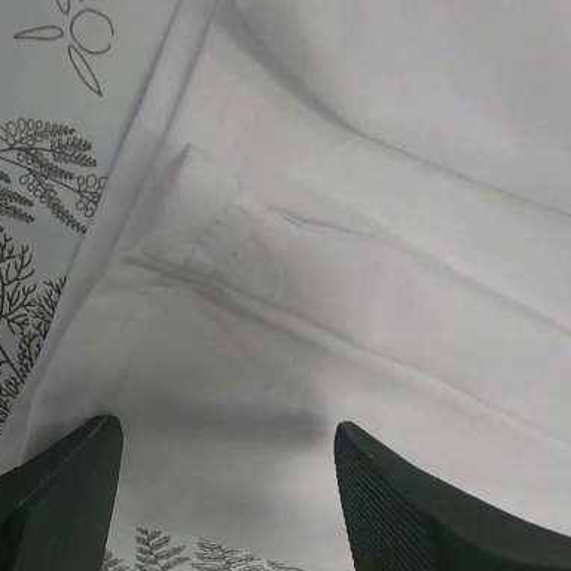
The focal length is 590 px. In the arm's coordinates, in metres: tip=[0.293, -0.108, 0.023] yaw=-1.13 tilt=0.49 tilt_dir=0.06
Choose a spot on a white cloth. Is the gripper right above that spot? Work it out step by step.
White cloth: at (501, 338)
Spot straight below the gripper: (215, 413)
Gap right in the image ≈ 0.081 m
Gap up in the image ≈ 0.018 m
Image right, in the arm's axes = (cos(yaw), sin(yaw)) = (cos(-1.13), sin(-1.13)) = (0.427, -0.904)
Image up, in the arm's axes = (-sin(yaw), cos(yaw)) = (0.904, 0.427)
Move = gap right * image right + gap up * image up = 0.081 * (0.427, -0.904) + 0.018 * (0.904, 0.427) = (0.051, -0.066) m
Target = tip + move = (0.293, -0.108) + (0.051, -0.066) = (0.344, -0.174) m
Distance to move = sqrt(0.051^2 + (-0.066)^2) = 0.083 m
Lined up (within 0.02 m)? 0.083 >= 0.02, so no
